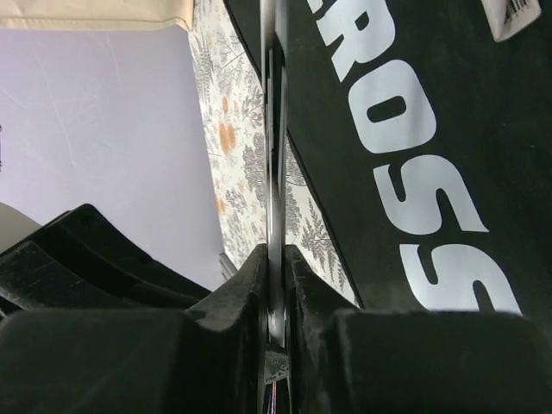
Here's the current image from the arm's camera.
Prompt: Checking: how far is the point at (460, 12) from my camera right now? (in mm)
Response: It's roughly 117 mm from the lens.

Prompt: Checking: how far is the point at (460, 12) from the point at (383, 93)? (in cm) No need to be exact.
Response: Roughly 5 cm in a straight line.

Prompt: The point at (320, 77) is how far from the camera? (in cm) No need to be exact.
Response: It's roughly 21 cm from the lens.

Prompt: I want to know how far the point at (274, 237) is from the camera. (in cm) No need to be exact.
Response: 12 cm, roughly.

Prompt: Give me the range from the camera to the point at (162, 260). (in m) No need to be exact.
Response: The point at (162, 260) sits about 0.66 m away.

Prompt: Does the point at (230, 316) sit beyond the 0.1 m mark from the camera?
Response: no

